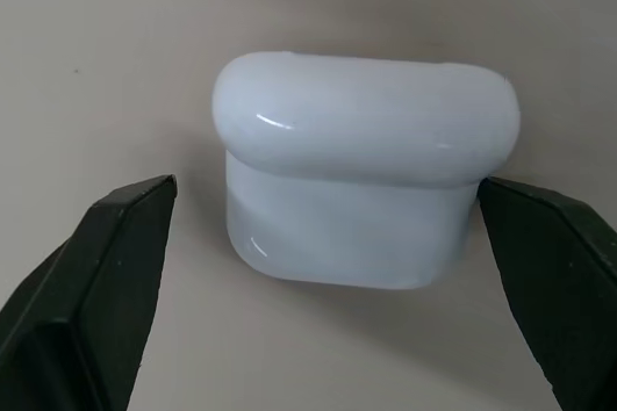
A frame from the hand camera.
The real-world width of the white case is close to 4.7 centimeters.
